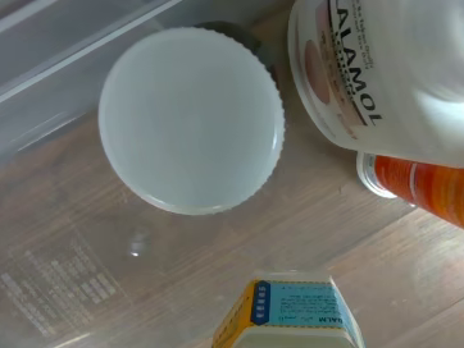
<question>If this photo were rotated a full 360 degrees, would the white bottle at pixel (x=413, y=68) end up to the right or left of the white cap at pixel (x=190, y=109)?</question>
<answer>right</answer>
<question>A hand reaching in from which edge of the photo is less likely to knock the white bottle at pixel (x=413, y=68), right or left?</question>
<answer>left</answer>
